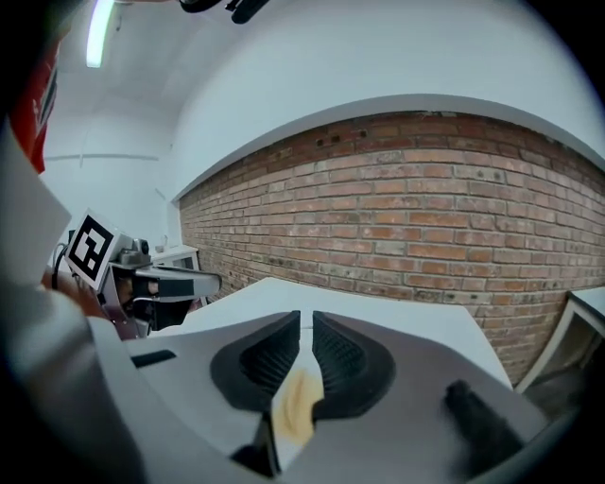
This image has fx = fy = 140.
<question>Is it the case that point (244, 267) lies farther from the camera than point (397, 134)? (Y/N)</question>
<answer>Y</answer>
<question>Depth-wise, which is further back, point (251, 263) or point (225, 321)?</question>
<answer>point (251, 263)</answer>
<question>Estimate how far point (386, 244) lies from point (244, 267) in the physical scene.</question>
<answer>91.4 cm</answer>
<question>I need the actual distance from point (225, 321) to point (188, 293), not the on-screen one.</question>
<answer>29.6 cm</answer>
<question>Between point (397, 134) and point (251, 263), what's the distance?</question>
<answer>104.8 cm</answer>
<question>how far away is point (188, 293) from the camera in this shot</question>
<answer>13.0 cm</answer>
<question>what depth is point (398, 133) at</question>
<answer>42.2 cm</answer>
